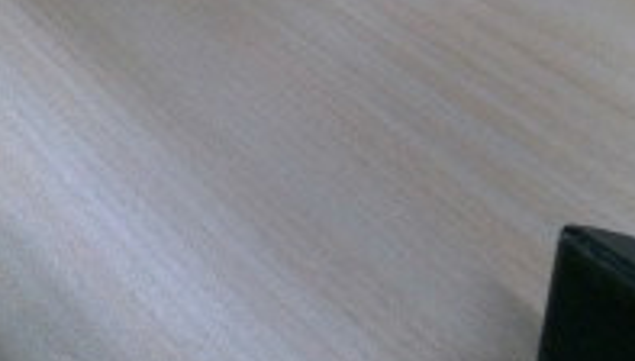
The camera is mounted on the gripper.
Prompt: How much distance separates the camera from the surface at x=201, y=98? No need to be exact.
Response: 12 centimeters

